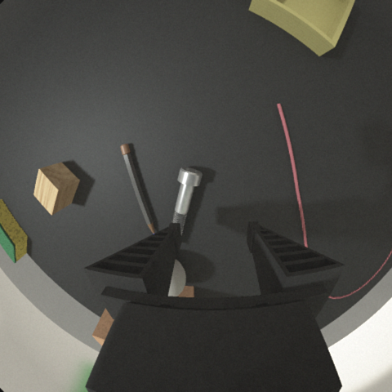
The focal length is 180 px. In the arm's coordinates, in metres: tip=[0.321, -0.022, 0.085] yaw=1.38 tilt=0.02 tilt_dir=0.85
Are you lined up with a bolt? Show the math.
Bolt: at (185, 193)
Spot straight below the gripper: (213, 210)
Gap right in the image ≈ -0.022 m
Gap up in the image ≈ 0.022 m
Image right, in the arm's axes = (cos(yaw), sin(yaw)) = (cos(1.38), sin(1.38)) = (0.190, 0.982)
Image up, in the arm's axes = (-sin(yaw), cos(yaw)) = (-0.982, 0.190)
Move = gap right × image right + gap up × image up = -0.022 × (0.190, 0.982) + 0.022 × (-0.982, 0.190) = (-0.026, -0.017) m
Target = tip + move = (0.321, -0.022) + (-0.026, -0.017) = (0.295, -0.039) m
Length of the move = √((-0.026)² + (-0.017)²) = 0.031 m
Lined up (within 0.02 m)? 0.031 ≥ 0.02, so no
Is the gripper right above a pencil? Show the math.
Pencil: at (136, 186)
Spot straight below the gripper: (213, 210)
Gap right in the image ≈ -0.066 m
Gap up in the image ≈ 0.028 m
Image right, in the arm's axes = (cos(yaw), sin(yaw)) = (cos(1.38), sin(1.38)) = (0.190, 0.982)
Image up, in the arm's axes = (-sin(yaw), cos(yaw)) = (-0.982, 0.190)
Move = gap right × image right + gap up × image up = -0.066 × (0.190, 0.982) + 0.028 × (-0.982, 0.190) = (-0.040, -0.059) m
Target = tip + move = (0.321, -0.022) + (-0.040, -0.059) = (0.281, -0.081) m
Length of the move = √((-0.040)² + (-0.059)²) = 0.071 m
Lined up (within 0.02 m)? 0.071 ≥ 0.02, so no
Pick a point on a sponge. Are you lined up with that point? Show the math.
Sponge: at (15, 230)
Spot straight below the gripper: (213, 210)
Gap right in the image ≈ -0.334 m
Gap up in the image ≈ -0.034 m
Image right, in the arm's axes = (cos(yaw), sin(yaw)) = (cos(1.38), sin(1.38)) = (0.190, 0.982)
Image up, in the arm's axes = (-sin(yaw), cos(yaw)) = (-0.982, 0.190)
Move = gap right × image right + gap up × image up = -0.334 × (0.190, 0.982) + (-0.034) × (-0.982, 0.190) = (-0.030, -0.334) m
Target = tip + move = (0.321, -0.022) + (-0.030, -0.334) = (0.291, -0.356) m
Length of the move = √((-0.030)² + (-0.334)²) = 0.335 m
Lined up (within 0.02 m)? 0.335 ≥ 0.02, so no
